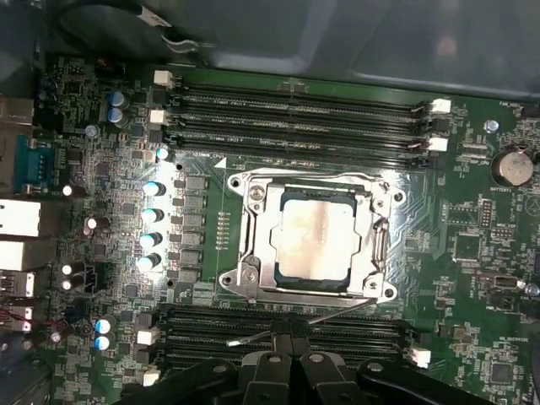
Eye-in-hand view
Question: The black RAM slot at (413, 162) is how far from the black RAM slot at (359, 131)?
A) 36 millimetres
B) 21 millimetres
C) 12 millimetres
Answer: A

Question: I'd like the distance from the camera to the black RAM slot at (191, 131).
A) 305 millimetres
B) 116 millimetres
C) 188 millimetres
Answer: C

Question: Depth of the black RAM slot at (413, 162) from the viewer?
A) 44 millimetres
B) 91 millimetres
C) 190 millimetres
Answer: C

